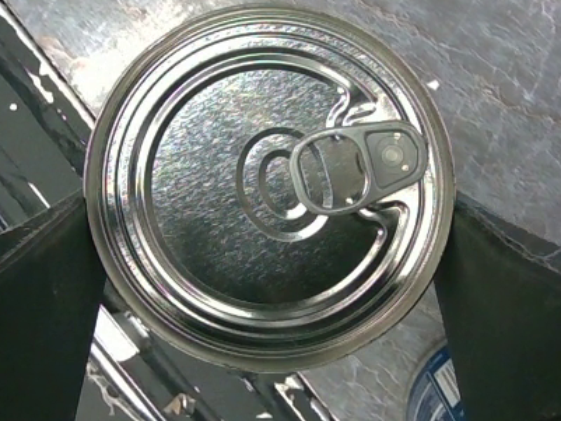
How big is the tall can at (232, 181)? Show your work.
Actual size ≈ 8.4 cm
Endpoints: (88, 152), (449, 225)
Size in pixels = sqrt((449 - 88)^2 + (225 - 152)^2) = 368 px
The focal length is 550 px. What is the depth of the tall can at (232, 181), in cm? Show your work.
Distance = focal length * actual size / size in pixels = 550 * 8.4 / 368 = 12.6 cm
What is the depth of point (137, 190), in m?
0.12
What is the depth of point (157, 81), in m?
0.13
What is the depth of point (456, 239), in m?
0.12
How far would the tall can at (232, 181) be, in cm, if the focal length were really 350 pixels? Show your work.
Distance = focal length * actual size / size in pixels = 350 * 8.4 / 368 = 8.0 cm
